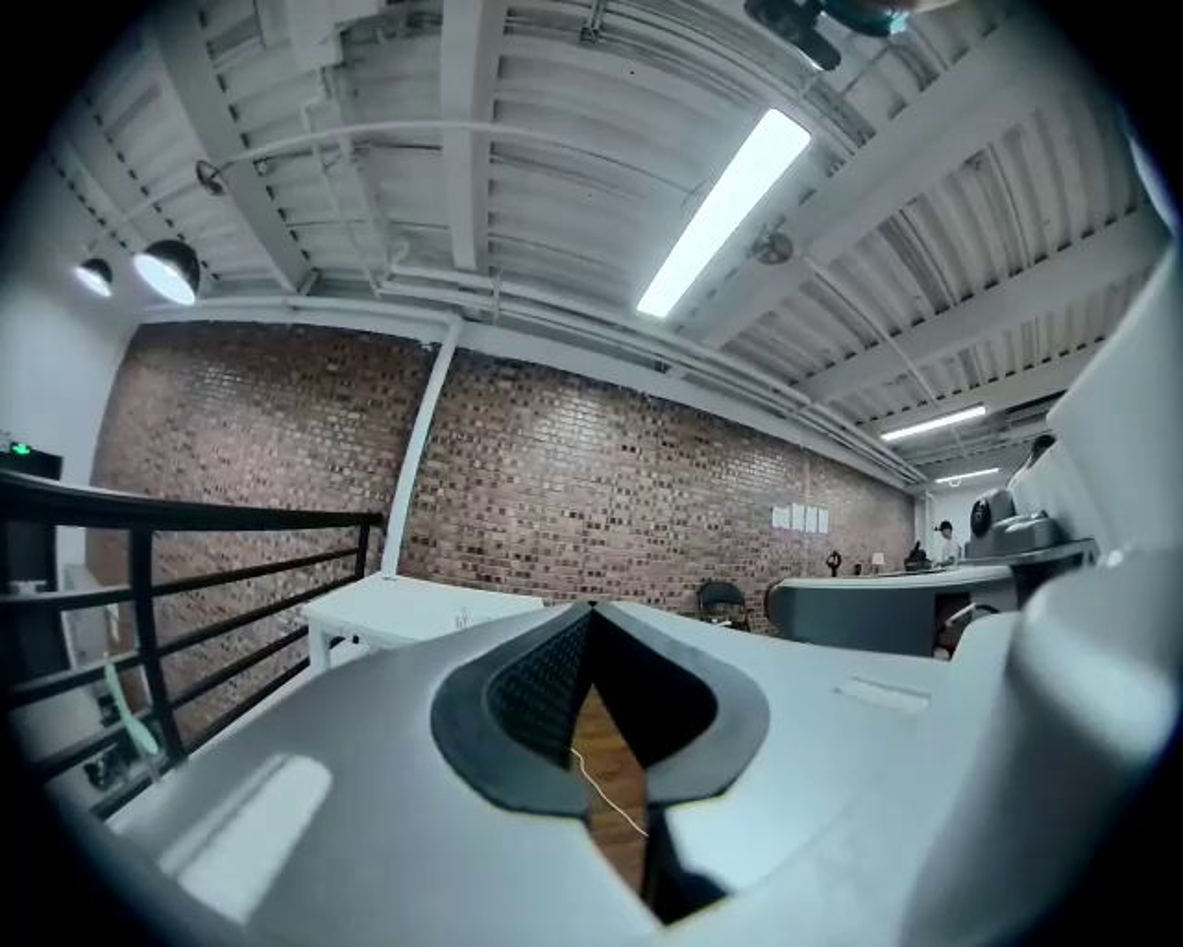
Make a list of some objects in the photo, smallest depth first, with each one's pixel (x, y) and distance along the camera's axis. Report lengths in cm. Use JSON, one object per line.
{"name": "white table", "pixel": [385, 611], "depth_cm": 72.6}
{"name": "black chair", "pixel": [712, 594], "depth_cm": 223.3}

